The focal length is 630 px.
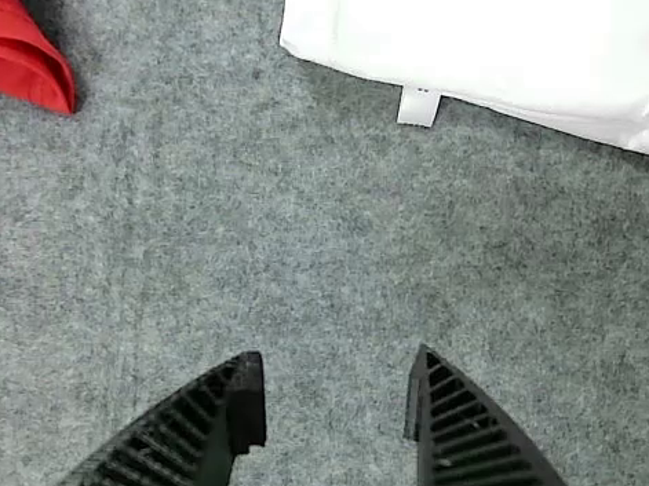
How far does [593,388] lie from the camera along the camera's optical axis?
246mm

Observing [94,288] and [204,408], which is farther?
[94,288]

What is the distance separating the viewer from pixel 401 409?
0.245 m

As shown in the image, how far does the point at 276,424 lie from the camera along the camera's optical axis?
24.4cm

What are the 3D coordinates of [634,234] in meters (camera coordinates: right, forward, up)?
(0.119, 0.250, 0.003)

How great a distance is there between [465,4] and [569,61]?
0.046 m

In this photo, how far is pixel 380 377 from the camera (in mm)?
246

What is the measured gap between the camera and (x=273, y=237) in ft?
0.819

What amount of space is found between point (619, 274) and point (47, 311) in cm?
22.6

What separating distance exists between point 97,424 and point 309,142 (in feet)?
0.465

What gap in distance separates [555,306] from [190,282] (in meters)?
0.143

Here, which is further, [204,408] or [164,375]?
[164,375]

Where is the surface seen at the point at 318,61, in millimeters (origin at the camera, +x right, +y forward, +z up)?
(-2, 243, 69)

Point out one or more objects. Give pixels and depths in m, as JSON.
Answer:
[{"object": "small white fabric tag", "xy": [418, 105], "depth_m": 0.248}]

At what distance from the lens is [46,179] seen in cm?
25.1

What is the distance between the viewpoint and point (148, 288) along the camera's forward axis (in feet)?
0.813

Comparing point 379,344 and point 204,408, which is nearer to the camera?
point 204,408

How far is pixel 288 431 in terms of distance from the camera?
244mm
